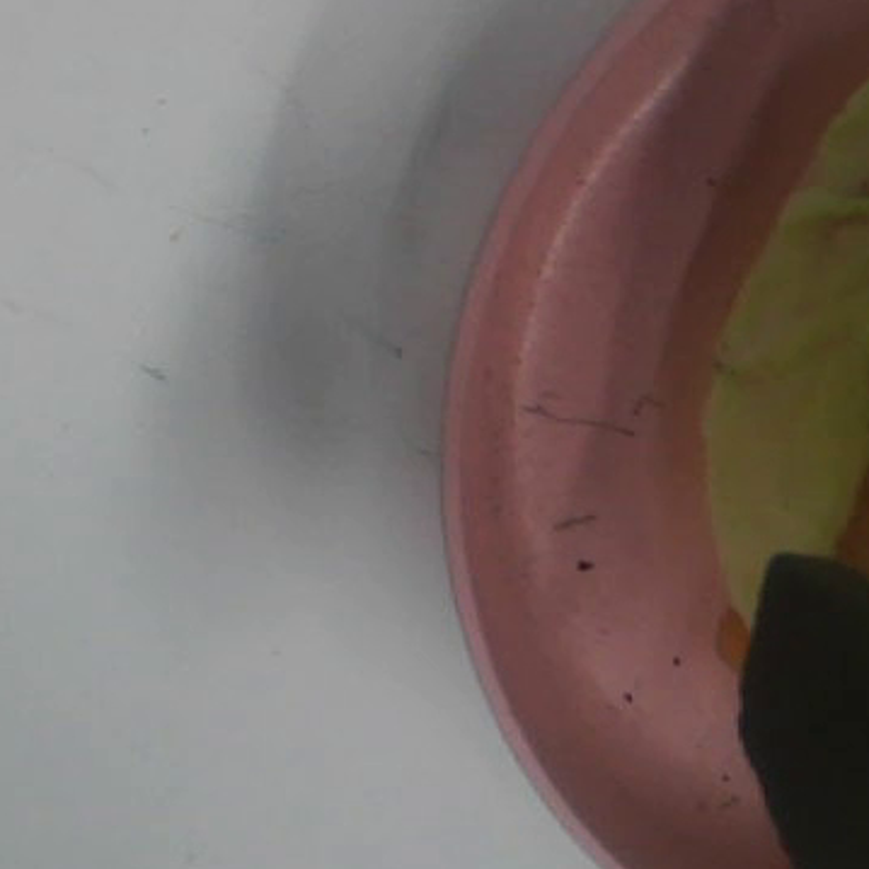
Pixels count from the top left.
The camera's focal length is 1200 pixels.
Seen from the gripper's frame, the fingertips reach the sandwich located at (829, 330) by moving 9.1 centimetres to the right, 0.1 centimetres up and 8.4 centimetres forward.
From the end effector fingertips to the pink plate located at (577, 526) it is 12.2 centimetres.
